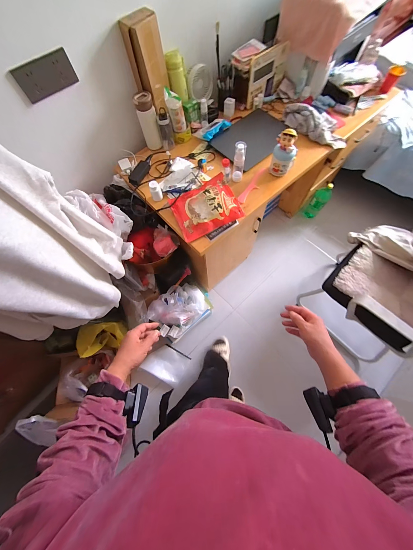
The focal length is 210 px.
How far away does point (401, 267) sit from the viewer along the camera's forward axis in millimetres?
1054

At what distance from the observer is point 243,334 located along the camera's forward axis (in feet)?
4.941

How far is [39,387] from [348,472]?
1.693 m

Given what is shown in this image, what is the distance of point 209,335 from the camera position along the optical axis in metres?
1.490

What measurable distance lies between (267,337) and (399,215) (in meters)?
1.319

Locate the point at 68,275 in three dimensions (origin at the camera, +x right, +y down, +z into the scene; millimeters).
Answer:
(-378, 2, 585)

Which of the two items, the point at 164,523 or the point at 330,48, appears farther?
the point at 330,48

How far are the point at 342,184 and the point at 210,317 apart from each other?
1453 mm

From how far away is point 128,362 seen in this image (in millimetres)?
441

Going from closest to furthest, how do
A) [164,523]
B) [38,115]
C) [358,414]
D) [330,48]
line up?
[164,523] → [358,414] → [38,115] → [330,48]

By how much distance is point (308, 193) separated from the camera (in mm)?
1531

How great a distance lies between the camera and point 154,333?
1.726ft

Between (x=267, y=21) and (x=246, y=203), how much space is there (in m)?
1.034

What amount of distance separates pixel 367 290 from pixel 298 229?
929 millimetres

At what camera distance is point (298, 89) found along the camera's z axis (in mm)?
1105

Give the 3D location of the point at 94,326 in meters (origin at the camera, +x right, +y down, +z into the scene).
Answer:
(-0.575, 0.265, 1.094)

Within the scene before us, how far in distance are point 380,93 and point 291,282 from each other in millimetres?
1198

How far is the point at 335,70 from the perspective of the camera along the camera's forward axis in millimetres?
1077

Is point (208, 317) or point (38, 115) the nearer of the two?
point (38, 115)

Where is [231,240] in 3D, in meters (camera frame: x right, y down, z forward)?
(0.118, -0.165, 1.018)

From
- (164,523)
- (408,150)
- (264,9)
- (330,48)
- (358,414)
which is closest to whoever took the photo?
(164,523)

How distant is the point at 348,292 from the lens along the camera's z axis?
3.412ft

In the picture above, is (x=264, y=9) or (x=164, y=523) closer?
(x=164, y=523)
